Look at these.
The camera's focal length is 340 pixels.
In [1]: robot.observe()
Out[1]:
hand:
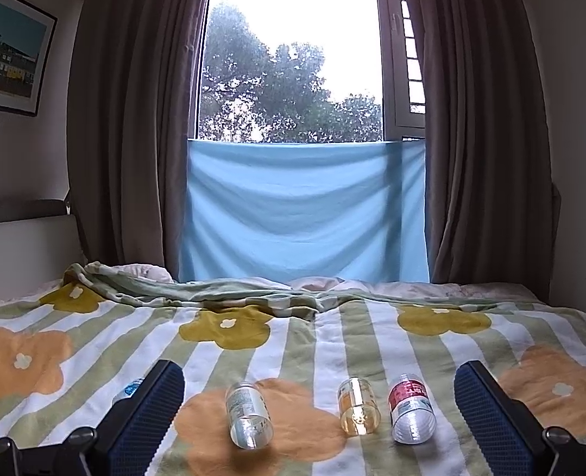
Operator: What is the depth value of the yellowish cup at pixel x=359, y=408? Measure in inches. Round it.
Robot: approx. 17 in
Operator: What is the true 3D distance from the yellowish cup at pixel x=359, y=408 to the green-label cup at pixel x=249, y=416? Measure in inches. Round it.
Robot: approx. 6 in
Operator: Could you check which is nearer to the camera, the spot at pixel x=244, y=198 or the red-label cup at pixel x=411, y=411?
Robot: the red-label cup at pixel x=411, y=411
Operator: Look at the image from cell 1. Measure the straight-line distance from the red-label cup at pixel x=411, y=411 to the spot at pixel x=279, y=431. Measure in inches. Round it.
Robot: approx. 8 in
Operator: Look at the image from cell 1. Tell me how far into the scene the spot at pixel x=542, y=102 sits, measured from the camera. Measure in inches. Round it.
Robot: approx. 41 in
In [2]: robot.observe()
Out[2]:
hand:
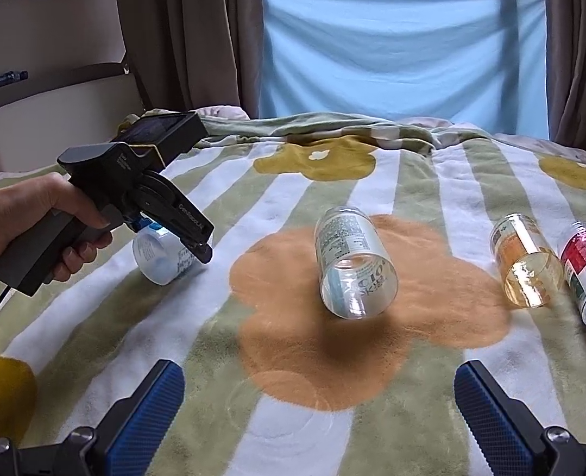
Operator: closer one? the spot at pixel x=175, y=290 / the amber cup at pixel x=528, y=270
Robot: the amber cup at pixel x=528, y=270
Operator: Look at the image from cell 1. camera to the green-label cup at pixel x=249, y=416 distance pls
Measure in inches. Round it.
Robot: approx. 16 in
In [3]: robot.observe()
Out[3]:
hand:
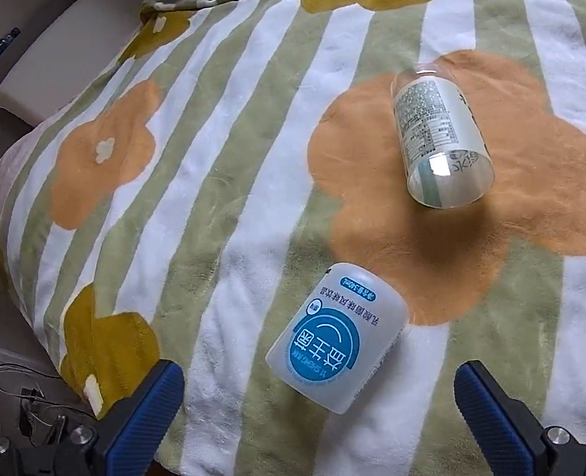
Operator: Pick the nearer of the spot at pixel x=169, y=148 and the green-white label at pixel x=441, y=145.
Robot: the green-white label at pixel x=441, y=145
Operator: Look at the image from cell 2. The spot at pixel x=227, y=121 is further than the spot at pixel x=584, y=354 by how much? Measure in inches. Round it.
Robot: approx. 27 in
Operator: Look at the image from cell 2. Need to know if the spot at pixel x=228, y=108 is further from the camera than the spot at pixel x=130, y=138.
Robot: yes
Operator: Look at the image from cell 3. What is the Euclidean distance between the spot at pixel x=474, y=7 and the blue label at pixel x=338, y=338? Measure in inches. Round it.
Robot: approx. 17 in
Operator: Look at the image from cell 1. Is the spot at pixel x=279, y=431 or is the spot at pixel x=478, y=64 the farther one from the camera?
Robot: the spot at pixel x=478, y=64
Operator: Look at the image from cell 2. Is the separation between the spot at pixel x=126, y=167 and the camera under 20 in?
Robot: yes
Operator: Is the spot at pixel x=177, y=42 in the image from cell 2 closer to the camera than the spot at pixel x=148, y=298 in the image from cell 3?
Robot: no
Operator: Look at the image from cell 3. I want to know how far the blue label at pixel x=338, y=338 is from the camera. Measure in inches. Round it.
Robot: approx. 7 in
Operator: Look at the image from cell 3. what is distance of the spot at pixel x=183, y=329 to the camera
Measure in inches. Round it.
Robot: approx. 11 in
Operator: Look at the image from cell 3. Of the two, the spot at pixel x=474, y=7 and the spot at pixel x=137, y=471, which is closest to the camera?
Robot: the spot at pixel x=137, y=471
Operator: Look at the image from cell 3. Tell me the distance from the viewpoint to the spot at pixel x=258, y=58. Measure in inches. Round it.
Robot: approx. 18 in
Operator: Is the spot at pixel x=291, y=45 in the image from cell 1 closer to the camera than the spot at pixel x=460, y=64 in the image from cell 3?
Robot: no
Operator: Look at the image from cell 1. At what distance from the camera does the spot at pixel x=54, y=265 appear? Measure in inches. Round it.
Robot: approx. 43 in
